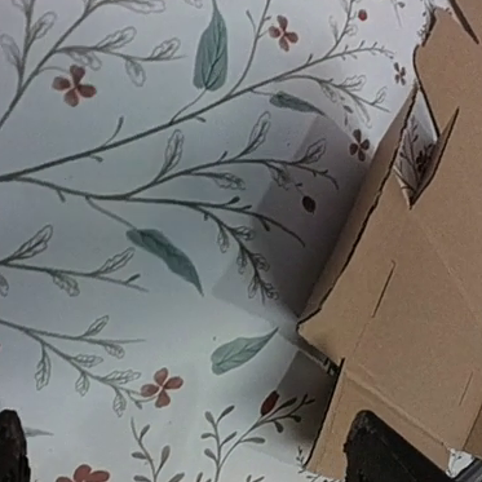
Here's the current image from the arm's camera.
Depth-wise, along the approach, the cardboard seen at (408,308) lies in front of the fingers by 11.2cm.
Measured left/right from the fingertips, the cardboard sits 12.1cm to the right.
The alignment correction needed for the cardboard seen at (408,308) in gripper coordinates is 12.1cm to the right and 5.0cm down.
